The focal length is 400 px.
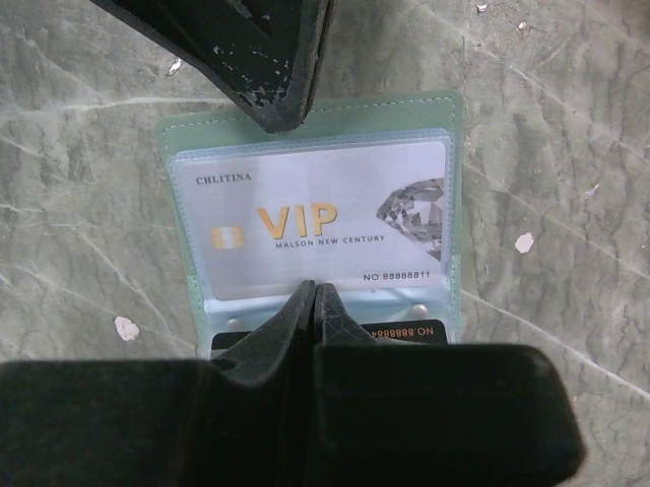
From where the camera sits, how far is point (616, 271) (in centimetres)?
15.3

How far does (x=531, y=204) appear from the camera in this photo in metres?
0.147

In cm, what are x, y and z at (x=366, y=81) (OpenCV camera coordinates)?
(1.2, -5.5, 13.7)

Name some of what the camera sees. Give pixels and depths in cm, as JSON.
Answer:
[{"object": "white VIP card", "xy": [315, 223], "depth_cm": 13.9}, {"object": "black card", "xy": [407, 332], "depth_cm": 14.5}, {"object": "card holder", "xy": [446, 113], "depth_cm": 13.8}]

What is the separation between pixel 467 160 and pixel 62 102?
145 millimetres

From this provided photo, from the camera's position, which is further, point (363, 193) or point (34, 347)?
point (34, 347)

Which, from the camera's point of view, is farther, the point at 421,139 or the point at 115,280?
the point at 115,280

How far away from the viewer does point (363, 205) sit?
137 millimetres

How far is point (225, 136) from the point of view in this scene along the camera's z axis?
0.136 m

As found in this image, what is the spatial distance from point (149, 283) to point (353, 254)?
3.18 inches

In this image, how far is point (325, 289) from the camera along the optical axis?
137mm

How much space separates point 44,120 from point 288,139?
0.291ft

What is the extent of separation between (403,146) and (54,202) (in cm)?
13.0

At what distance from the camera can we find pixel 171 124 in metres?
0.140

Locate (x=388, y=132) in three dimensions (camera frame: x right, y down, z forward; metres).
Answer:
(0.019, -0.037, 0.135)

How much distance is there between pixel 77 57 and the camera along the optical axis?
136 mm

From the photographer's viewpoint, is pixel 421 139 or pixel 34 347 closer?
pixel 421 139

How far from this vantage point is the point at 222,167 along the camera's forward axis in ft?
0.450
